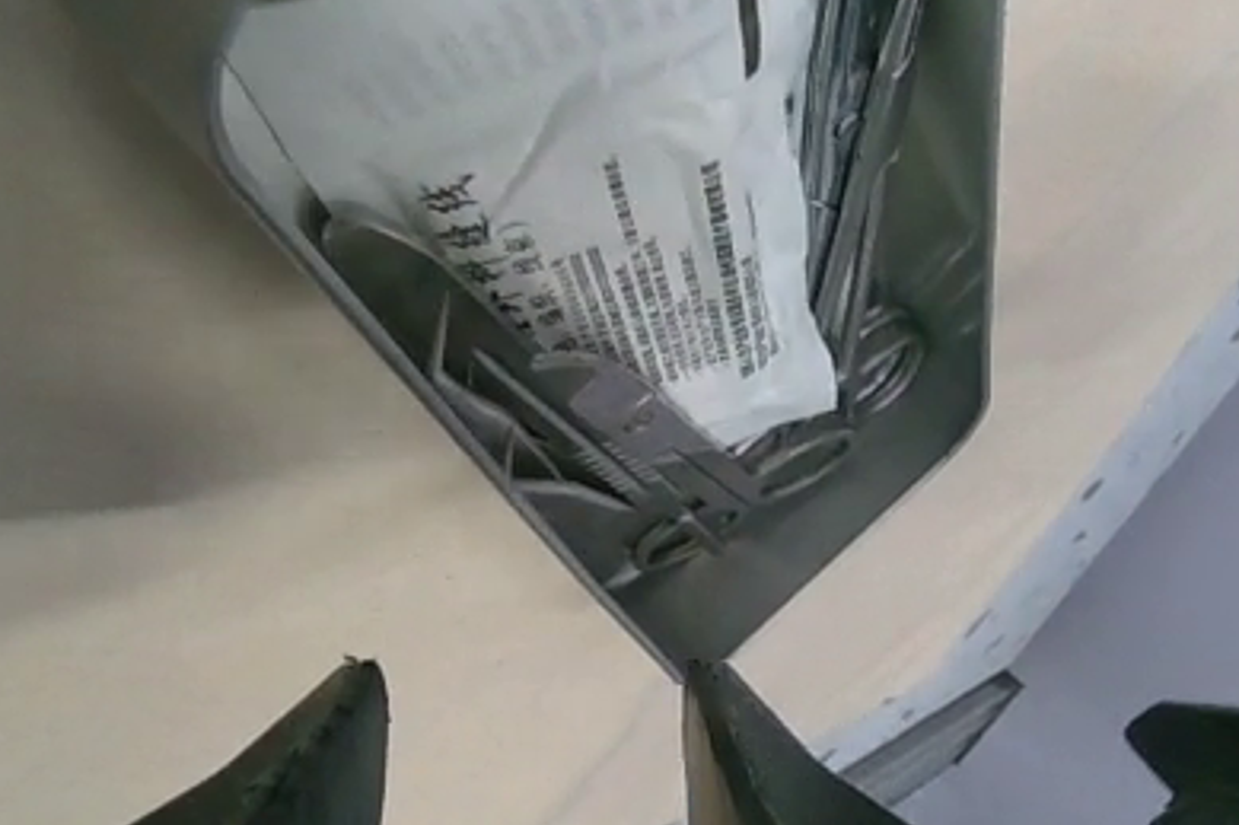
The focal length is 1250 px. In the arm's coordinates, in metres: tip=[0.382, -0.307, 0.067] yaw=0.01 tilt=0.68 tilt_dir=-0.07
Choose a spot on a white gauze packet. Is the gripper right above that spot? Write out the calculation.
White gauze packet: pixel (546, 97)
Going straight down, the gripper lands at: (330, 433)
Error right in the picture ≈ 0.025 m
Error up in the picture ≈ 0.053 m
Picture right, in the arm's axes = (cos(yaw), sin(yaw)) = (cos(0.01), sin(0.01)) = (1.000, 0.010)
Picture up, in the arm's axes = (-sin(yaw), cos(yaw)) = (-0.010, 1.000)
Move = error right × picture right + error up × picture up = 0.025 × (1.000, 0.010) + 0.053 × (-0.010, 1.000) = (0.024, 0.053) m
Target = tip + move = (0.382, -0.307) + (0.024, 0.053) = (0.406, -0.254) m
Distance to move = √(0.024² + 0.053²) = 0.058 m
Lined up (within 0.02 m)? 0.058 ≥ 0.02, so no
